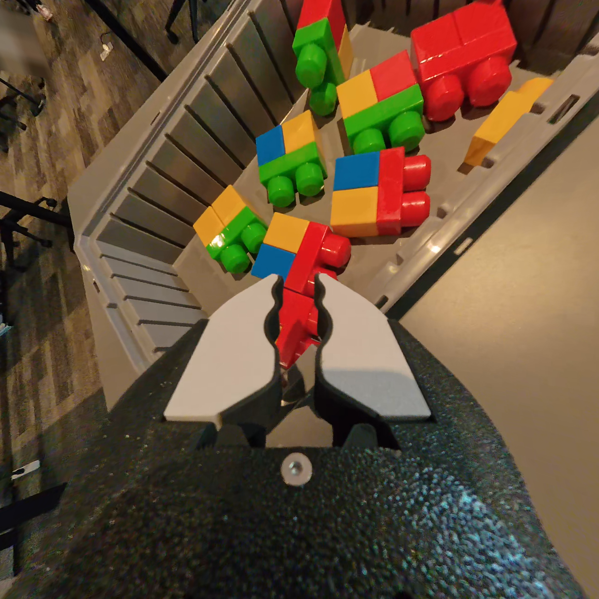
distance camera the bridge seen at (x=291, y=246)
(1) 22.8 cm (2) 12.2 cm
Answer: (1)
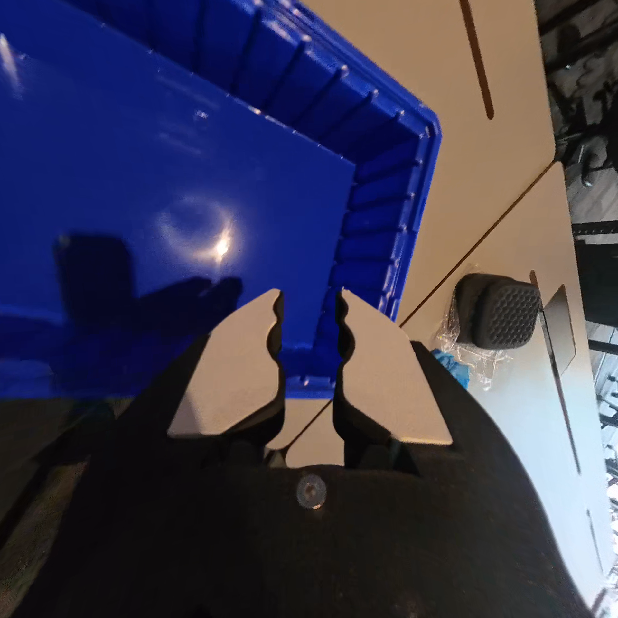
distance camera the empty blue bin seen at (x=425, y=187)
(1) 24.5 cm (2) 53.2 cm
Answer: (1)
